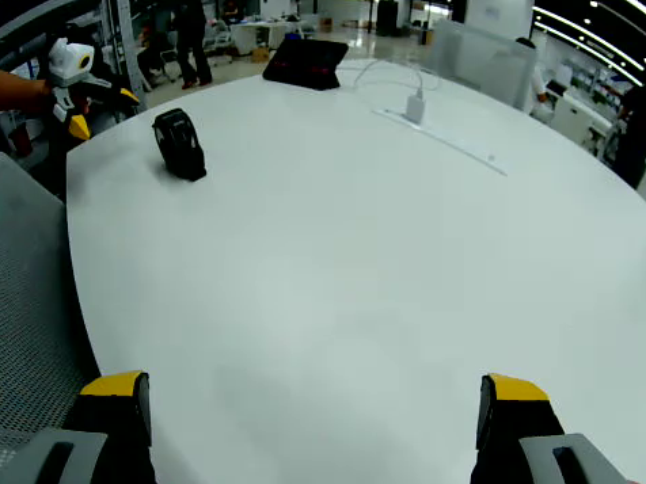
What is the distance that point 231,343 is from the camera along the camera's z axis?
20.0cm

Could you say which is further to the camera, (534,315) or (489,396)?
(534,315)

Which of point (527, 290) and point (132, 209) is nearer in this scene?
point (527, 290)

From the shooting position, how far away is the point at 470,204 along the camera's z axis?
0.318 meters

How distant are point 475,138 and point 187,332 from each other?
20.51 inches

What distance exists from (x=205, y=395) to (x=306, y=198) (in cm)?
22.1

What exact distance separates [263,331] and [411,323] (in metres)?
0.115

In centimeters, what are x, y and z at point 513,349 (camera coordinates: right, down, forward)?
(16.2, 9.2, 19.3)

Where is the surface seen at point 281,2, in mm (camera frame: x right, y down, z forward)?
(-742, -4492, 3948)

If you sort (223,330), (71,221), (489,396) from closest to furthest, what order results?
(489,396) < (223,330) < (71,221)

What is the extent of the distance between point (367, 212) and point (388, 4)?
19.786ft

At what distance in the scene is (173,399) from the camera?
0.165 meters

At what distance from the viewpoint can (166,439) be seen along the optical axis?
14.2 cm

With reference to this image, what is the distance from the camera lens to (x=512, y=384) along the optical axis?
85 millimetres

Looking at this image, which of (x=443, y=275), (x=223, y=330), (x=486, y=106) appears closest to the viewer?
(x=223, y=330)

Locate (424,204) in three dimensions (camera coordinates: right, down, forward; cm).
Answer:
(11.6, -4.3, 31.3)

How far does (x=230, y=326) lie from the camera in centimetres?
21.0

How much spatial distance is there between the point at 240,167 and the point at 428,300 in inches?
10.82

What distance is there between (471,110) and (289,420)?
0.677 m

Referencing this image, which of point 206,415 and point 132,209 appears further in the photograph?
point 132,209

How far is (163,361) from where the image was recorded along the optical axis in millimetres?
184

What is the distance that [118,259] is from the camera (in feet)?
0.818

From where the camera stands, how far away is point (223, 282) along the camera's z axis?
23.8cm
